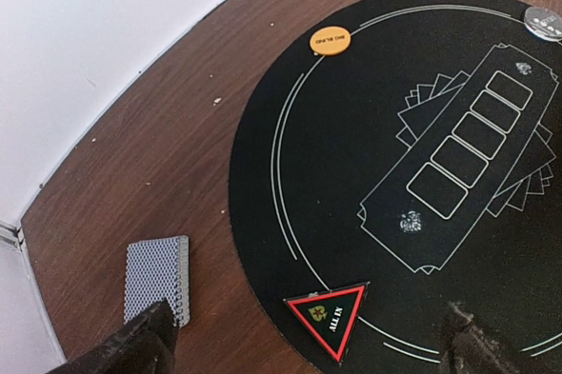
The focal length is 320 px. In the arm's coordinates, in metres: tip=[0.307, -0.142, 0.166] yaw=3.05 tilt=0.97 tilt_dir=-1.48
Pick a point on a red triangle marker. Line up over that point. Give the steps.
Red triangle marker: at (327, 314)
Spot straight below the gripper: (355, 326)
Error right in the picture ~ -0.020 m
Error up in the picture ~ 0.010 m
Picture right, in the arm's axes = (cos(yaw), sin(yaw)) = (cos(3.05), sin(3.05)) = (-0.996, 0.091)
Picture up, in the arm's axes = (-sin(yaw), cos(yaw)) = (-0.091, -0.996)
Move = error right * picture right + error up * picture up = -0.020 * (-0.996, 0.091) + 0.010 * (-0.091, -0.996) = (0.019, -0.012) m
Goal = tip + move = (0.307, -0.142) + (0.019, -0.012) = (0.326, -0.154) m
Distance to move = sqrt(0.019**2 + (-0.012)**2) = 0.022 m
Lined up to begin with (within 0.02 m)? 0.022 >= 0.02, so no
